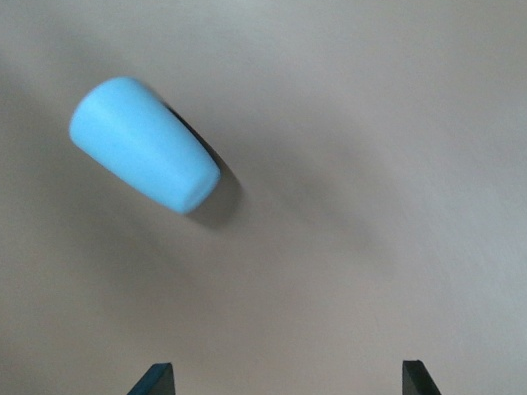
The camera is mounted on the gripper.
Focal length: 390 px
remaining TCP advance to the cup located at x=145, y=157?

0.148 m

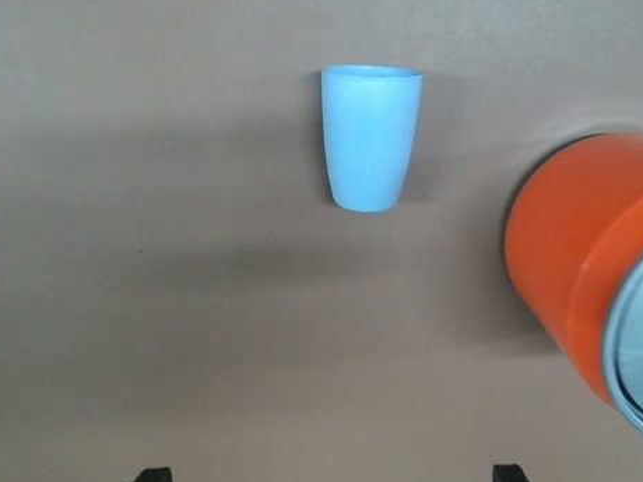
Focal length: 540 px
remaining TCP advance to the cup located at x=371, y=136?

0.253 m

